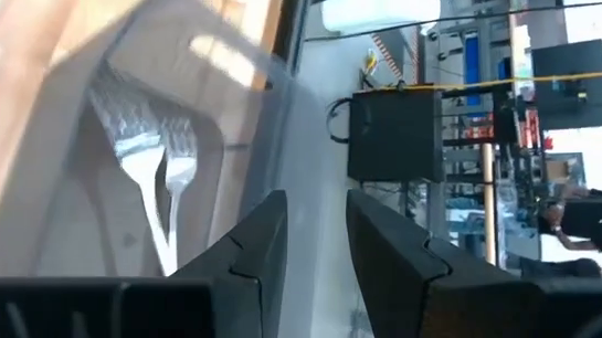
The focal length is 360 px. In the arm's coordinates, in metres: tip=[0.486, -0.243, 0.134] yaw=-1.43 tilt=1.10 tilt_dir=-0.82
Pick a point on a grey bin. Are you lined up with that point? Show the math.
Grey bin: at (59, 150)
Spot straight below the gripper: (87, 201)
Gap right in the image ~ -0.017 m
Gap up in the image ~ 0.024 m
Image right, in the arm's axes = (cos(yaw), sin(yaw)) = (cos(-1.43), sin(-1.43)) = (0.140, -0.990)
Image up, in the arm's axes = (-sin(yaw), cos(yaw)) = (0.990, 0.140)
Move = gap right * image right + gap up * image up = -0.017 * (0.140, -0.990) + 0.024 * (0.990, 0.140) = (0.021, 0.020) m
Goal = tip + move = (0.486, -0.243) + (0.021, 0.020) = (0.507, -0.223) m
Distance to move = sqrt(0.021**2 + 0.020**2) = 0.029 m
Lined up (within 0.02 m)? 0.029 >= 0.02, so no
